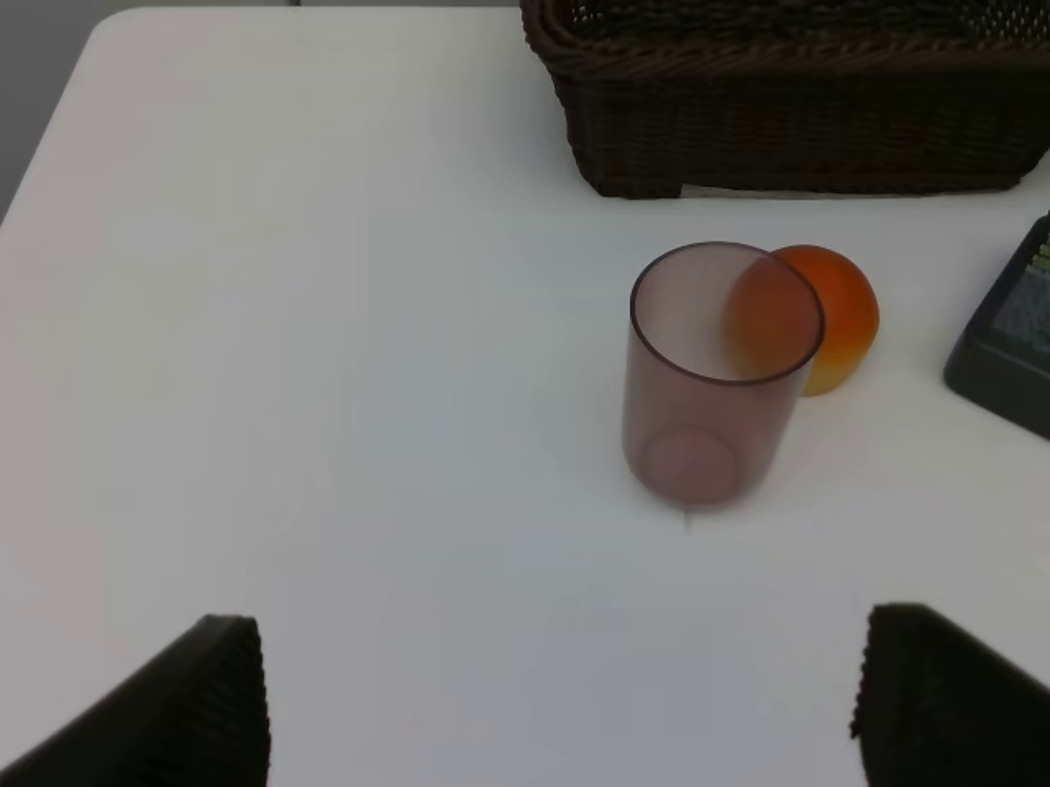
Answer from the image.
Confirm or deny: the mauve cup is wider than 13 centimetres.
Nope.

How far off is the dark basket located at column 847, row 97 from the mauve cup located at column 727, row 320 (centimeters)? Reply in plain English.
It's about 13.6 centimetres.

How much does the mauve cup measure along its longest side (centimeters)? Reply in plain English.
Maybe 10.6 centimetres.

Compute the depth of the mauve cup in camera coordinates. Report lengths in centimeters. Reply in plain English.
40.6 centimetres from the camera.

